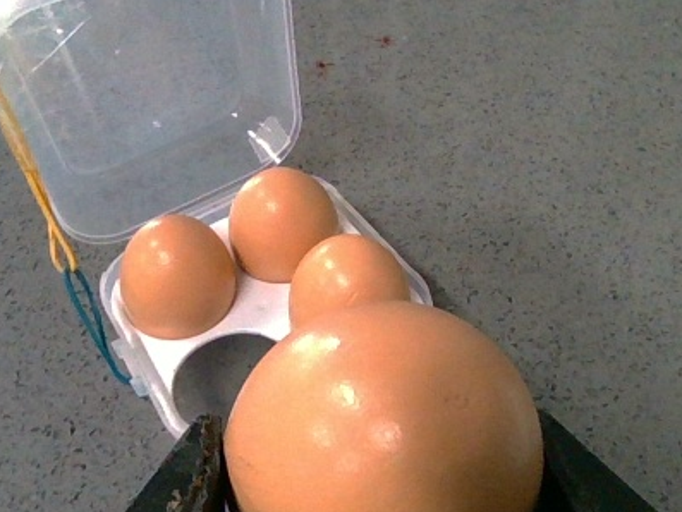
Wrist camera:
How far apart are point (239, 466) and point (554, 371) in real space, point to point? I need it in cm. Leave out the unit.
19

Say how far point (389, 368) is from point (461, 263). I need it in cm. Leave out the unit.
22

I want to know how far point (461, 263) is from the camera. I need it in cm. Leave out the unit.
29

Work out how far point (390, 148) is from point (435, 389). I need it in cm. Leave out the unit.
28

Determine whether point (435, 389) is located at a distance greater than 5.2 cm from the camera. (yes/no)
Yes

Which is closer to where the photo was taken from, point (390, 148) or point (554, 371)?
point (554, 371)

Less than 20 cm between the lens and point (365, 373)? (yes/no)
Yes

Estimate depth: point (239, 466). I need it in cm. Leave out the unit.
8

